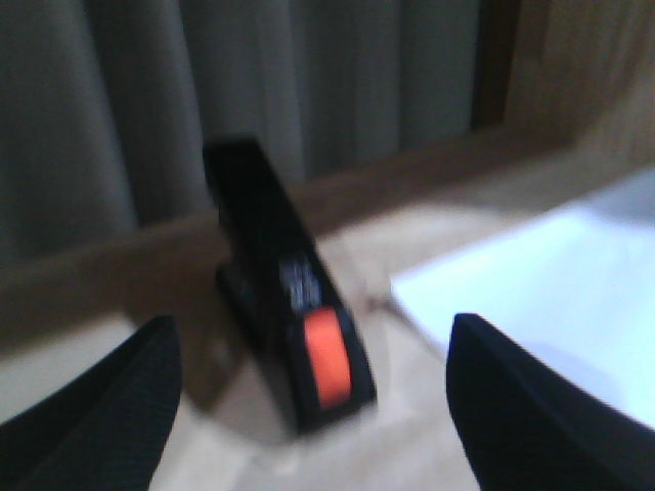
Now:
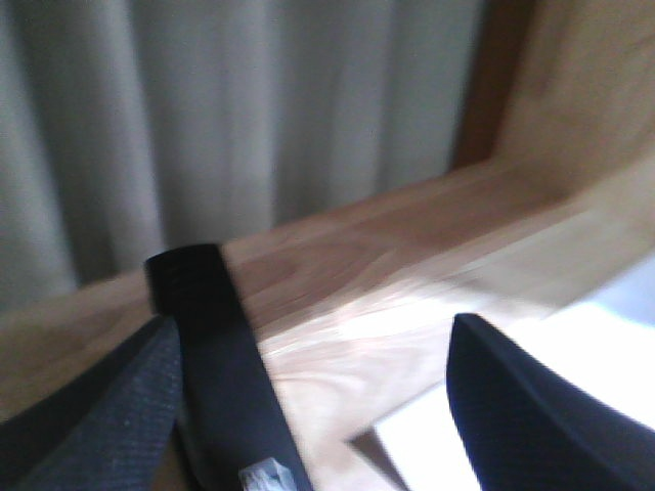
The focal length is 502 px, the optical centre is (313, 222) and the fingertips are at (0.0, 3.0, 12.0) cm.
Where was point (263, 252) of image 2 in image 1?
[299, 196]
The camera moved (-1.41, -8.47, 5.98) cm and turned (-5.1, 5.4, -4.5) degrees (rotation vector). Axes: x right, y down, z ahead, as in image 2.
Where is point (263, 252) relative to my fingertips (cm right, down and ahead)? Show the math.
In image 1: (299, 196)
Lens distortion: small
Corrected for the turn = (299, 196) rotated by (5.1, -5.4, 4.5) degrees = (255, 148)
Shift in y = 148 − 252 = -104 px
Pixels from centre = 148 − 222 = -74 px
Depth = (focal length × move down − pixels from centre × move ahead) ÷ shift = (502 × (-8.47) − (-74) × 5.98) ÷ (-104) = (-4251.94 − (-442.52)) ÷ (-104) = -3809.42 ÷ (-104) = 36.6 cm
Right of the camera = (x − centre x) × depth ÷ focal length = (263 − 313) × 36.6 ÷ 502 = -3.6 cm
Down from the camera = (y − centre y) × depth ÷ focal length = (252 − 222) × 36.6 ÷ 502 = 2.2 cm
From the fingertips = (right, down, depth) − fingertips = (-3.6, 2.2, 36.6) − (0.0, 3.0, 12.0) = (-3.6, -0.8, 24.6) cm
Would closing now pinch that exact spot? no
